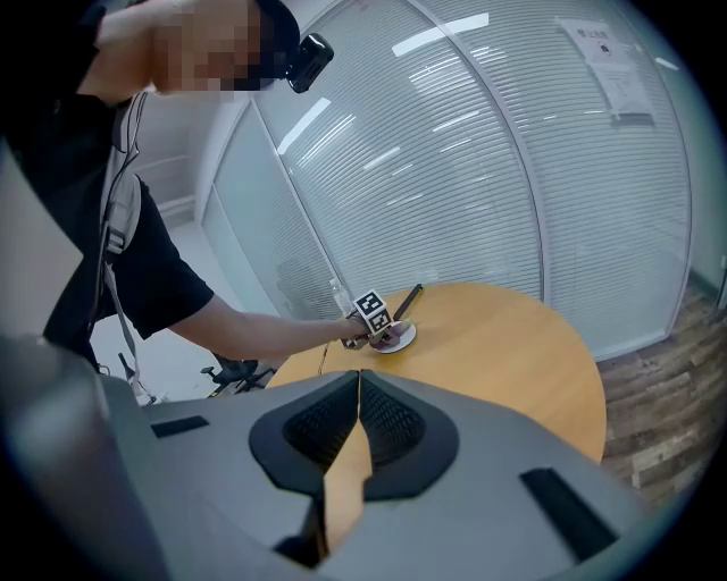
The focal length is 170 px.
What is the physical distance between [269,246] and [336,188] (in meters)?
0.827

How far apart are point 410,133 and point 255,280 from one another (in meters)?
1.909

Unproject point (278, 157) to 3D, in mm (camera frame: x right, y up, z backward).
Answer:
(-524, 814, -847)

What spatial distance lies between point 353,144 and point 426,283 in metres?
0.759

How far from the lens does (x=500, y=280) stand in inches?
25.65

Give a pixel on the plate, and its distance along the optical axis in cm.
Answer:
(404, 338), 52.3 cm

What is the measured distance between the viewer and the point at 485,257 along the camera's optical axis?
64.4cm

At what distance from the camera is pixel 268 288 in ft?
5.398

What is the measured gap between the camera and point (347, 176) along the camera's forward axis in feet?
2.485

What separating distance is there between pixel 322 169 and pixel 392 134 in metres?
0.406

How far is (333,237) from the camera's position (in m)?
0.978

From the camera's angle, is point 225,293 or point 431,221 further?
point 225,293

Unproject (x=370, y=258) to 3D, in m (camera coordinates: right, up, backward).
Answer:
(0.040, 0.165, -0.926)

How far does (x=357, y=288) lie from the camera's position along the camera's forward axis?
42.54 inches

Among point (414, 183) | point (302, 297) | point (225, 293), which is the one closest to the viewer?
point (414, 183)

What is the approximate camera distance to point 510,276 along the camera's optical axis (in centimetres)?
61.9

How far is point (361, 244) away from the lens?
91.1 centimetres

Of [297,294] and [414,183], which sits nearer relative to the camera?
[414,183]
